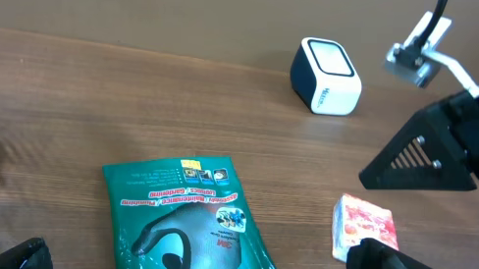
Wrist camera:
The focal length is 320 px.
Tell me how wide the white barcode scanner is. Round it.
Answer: 0.11 m.
